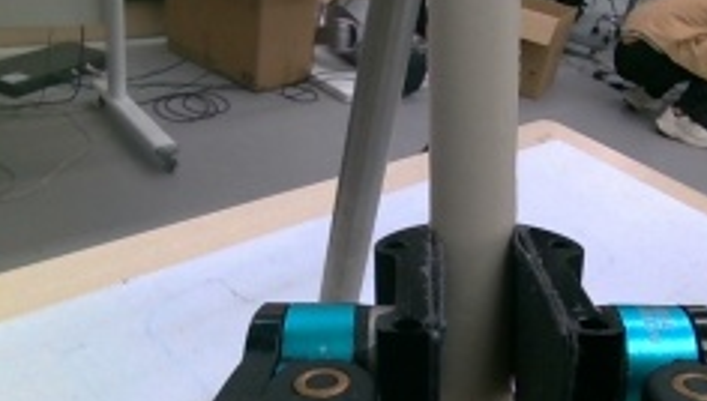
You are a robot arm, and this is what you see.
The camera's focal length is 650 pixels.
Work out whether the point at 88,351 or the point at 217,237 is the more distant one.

point at 217,237

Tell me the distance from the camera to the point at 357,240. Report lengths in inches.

10.8

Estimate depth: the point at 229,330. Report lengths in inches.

17.9

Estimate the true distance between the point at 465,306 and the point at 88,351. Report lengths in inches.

14.7

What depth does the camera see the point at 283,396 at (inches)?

2.7

